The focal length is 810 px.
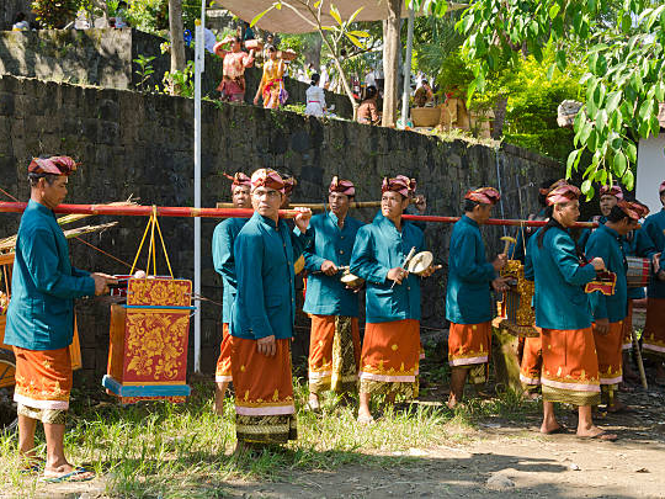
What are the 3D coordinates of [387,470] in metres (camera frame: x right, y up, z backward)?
(0.37, -1.49, -5.49)

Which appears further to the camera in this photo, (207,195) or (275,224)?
(207,195)

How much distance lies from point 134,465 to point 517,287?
159 inches

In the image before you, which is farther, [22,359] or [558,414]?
[558,414]

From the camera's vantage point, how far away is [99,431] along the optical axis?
6.08 m

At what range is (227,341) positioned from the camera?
644 centimetres

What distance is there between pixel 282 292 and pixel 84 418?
2.27 meters

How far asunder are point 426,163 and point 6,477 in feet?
27.2

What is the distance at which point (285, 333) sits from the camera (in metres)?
5.38

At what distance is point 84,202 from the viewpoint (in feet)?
24.4

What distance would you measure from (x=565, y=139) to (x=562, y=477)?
1383 centimetres

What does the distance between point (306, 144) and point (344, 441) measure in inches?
178

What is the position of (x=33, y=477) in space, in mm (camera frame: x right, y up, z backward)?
(-1795, -1369, -4870)

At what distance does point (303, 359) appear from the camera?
916 cm

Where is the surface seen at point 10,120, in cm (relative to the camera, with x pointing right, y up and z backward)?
(-280, 112, -704)

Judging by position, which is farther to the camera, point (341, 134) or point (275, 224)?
point (341, 134)

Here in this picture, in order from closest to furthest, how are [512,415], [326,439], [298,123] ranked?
[326,439] → [512,415] → [298,123]

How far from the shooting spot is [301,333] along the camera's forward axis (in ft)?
30.5

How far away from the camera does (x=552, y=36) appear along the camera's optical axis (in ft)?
19.3

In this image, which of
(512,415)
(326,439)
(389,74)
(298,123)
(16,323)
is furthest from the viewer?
(389,74)

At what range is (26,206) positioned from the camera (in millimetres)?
5058

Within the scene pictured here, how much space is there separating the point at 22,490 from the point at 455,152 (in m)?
9.24

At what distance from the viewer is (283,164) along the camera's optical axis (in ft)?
30.5
